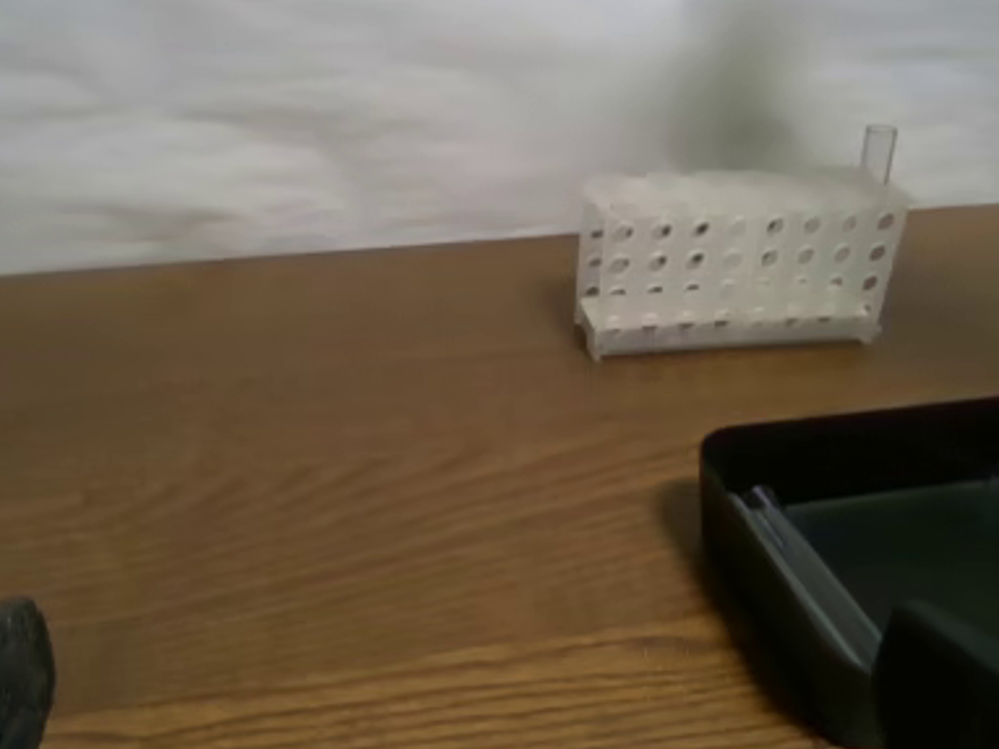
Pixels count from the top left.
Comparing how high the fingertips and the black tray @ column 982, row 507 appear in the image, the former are lower.
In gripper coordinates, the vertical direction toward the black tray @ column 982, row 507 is down.
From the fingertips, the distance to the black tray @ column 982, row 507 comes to 370mm.
